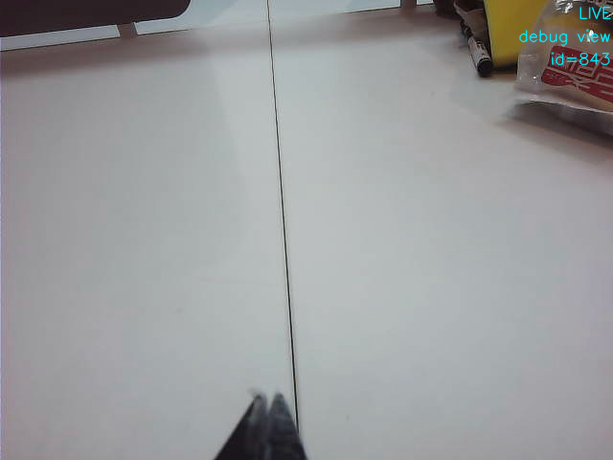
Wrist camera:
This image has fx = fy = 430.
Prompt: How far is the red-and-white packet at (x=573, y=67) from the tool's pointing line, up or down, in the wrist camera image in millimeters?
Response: up by 12 mm

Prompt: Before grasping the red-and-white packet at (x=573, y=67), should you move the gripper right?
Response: yes

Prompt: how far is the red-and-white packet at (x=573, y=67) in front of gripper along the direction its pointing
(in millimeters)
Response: 290 mm

